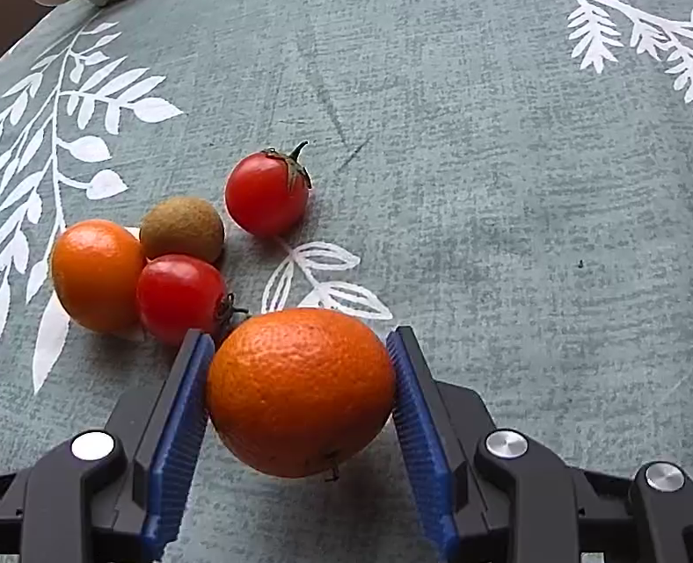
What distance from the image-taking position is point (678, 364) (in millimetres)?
113

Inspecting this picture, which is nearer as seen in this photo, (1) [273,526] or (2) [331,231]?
(1) [273,526]

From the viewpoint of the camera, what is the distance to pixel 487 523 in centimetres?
7.1

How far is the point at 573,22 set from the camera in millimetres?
185

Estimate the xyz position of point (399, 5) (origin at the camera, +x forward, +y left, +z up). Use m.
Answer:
(0.231, -0.027, 0.129)

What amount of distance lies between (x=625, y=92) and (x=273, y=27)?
7.11 inches

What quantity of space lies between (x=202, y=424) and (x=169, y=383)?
1.4 cm

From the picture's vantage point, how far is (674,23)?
166 mm

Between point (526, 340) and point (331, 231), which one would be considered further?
point (331, 231)

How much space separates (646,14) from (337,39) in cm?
14.1

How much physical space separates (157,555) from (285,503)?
0.07 metres

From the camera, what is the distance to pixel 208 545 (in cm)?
12.8

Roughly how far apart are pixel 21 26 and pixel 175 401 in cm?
88.4

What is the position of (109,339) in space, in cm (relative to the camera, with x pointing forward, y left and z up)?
(18.3, 8.5, -2.3)

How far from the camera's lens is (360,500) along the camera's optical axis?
4.96 inches

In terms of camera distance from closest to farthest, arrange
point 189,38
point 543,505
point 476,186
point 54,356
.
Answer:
point 543,505, point 476,186, point 54,356, point 189,38

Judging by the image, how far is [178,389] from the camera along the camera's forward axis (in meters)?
0.10

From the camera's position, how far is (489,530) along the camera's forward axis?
0.07 metres

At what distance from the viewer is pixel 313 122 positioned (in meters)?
0.21

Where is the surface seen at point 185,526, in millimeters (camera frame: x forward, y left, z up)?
(134, 42, -69)

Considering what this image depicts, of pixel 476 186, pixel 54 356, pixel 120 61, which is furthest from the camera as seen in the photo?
pixel 120 61

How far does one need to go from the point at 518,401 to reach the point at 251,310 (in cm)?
8.6

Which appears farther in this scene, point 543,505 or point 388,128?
point 388,128
